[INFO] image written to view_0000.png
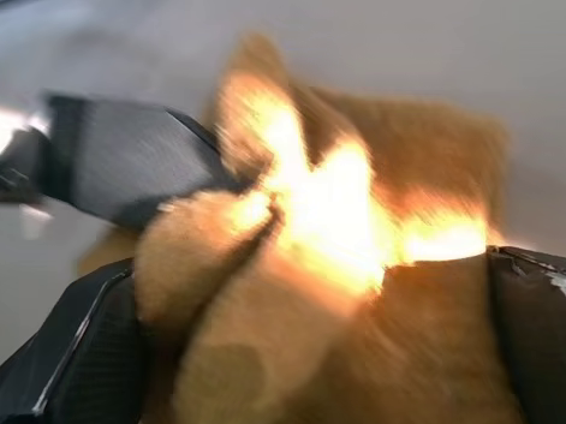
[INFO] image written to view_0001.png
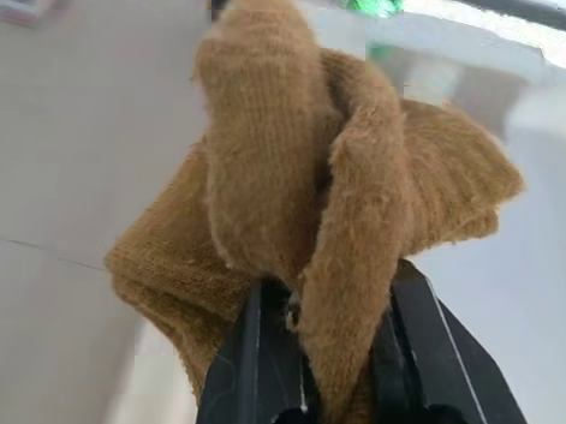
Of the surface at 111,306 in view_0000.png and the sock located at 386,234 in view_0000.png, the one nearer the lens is the surface at 111,306 in view_0000.png.
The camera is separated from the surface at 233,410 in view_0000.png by 0.07 m.
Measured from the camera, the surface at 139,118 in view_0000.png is 0.11 m away.
